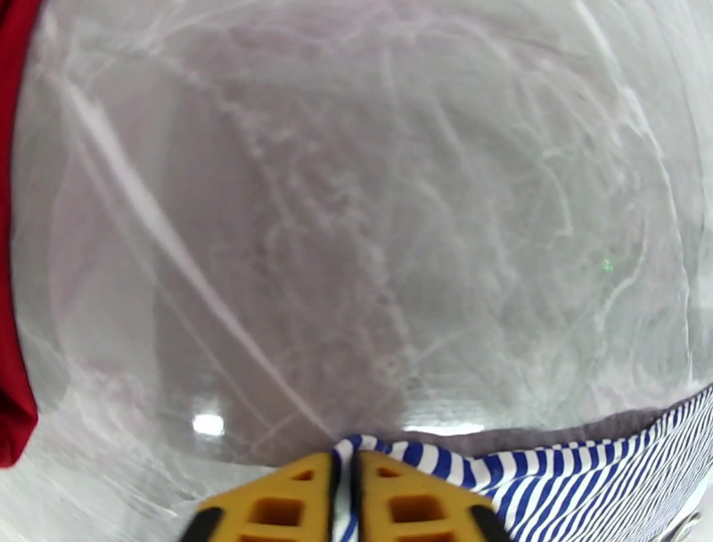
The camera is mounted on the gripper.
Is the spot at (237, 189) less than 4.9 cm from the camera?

No

